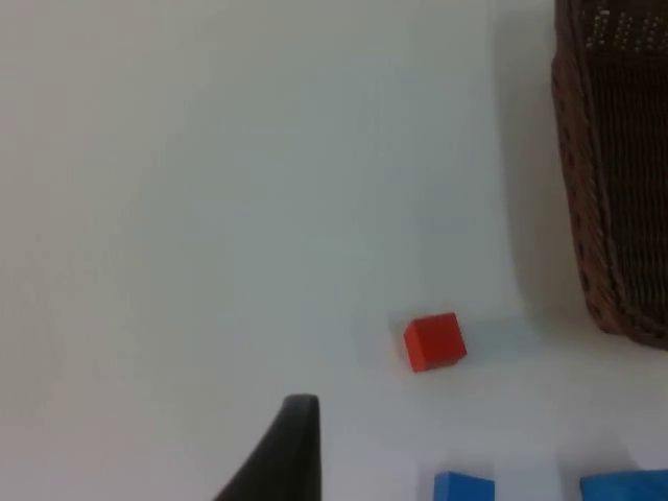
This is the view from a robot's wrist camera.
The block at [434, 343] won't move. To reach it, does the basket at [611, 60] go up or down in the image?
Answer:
down
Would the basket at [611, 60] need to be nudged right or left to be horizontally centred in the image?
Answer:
left
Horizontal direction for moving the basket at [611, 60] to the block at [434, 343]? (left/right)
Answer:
left
